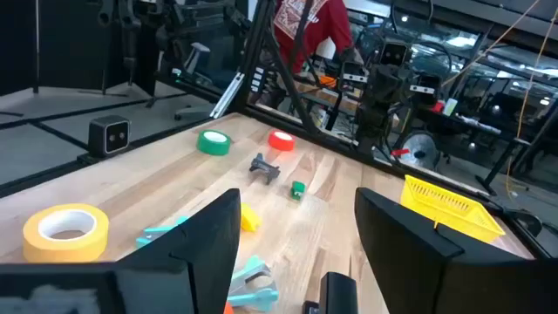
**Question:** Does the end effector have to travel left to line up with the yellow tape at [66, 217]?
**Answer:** yep

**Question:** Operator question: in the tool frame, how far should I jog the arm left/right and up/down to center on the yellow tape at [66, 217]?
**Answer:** left by 20.6 cm, down by 9.0 cm

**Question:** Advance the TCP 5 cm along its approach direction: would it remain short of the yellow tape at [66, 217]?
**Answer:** yep

